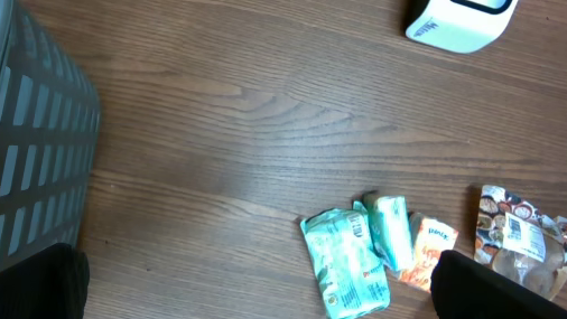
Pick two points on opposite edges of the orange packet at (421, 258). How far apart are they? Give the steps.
Real size ~ 7.6 cm
Endpoints: (411, 285), (436, 220)
Size in the image = sqrt((436 - 411)**2 + (285 - 220)**2) = 70 px
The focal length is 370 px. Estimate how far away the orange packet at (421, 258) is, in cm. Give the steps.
Depth = focal length * real size / size in the image = 370 * 7.6 / 70 = 40.2 cm
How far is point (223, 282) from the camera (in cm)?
39.9
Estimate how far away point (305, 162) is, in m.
0.413
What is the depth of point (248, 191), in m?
0.405
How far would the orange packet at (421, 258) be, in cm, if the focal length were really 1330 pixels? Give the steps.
Depth = focal length * real size / size in the image = 1330 * 7.6 / 70 = 144.4 cm
